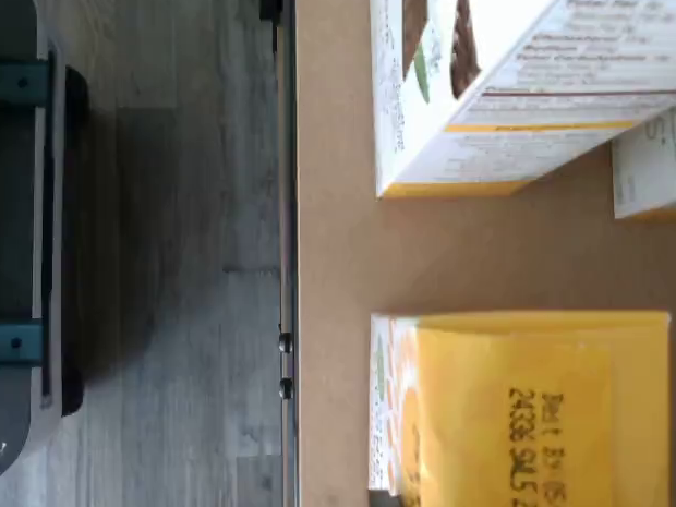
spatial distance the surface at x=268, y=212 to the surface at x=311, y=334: 75.2 cm
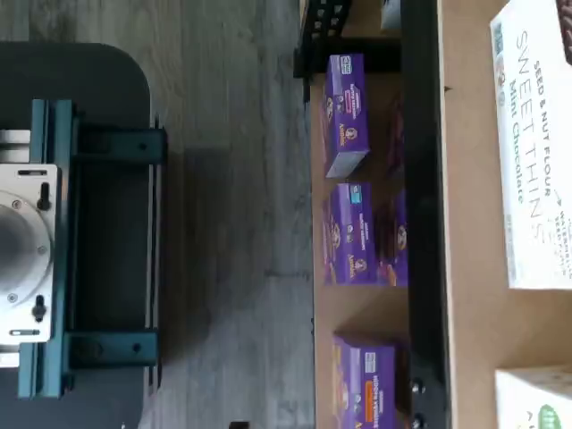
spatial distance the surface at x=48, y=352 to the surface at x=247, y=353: 44.9 cm
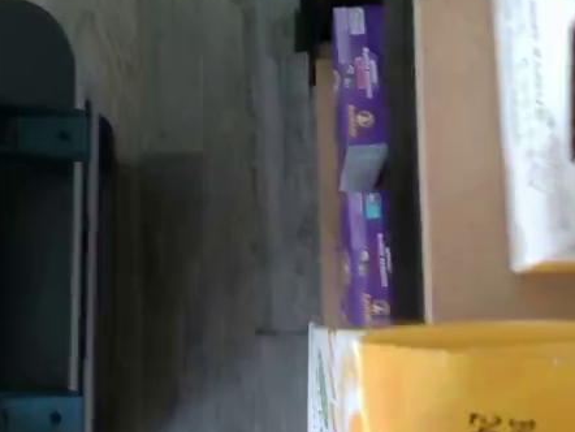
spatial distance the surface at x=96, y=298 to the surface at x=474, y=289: 56.2 cm
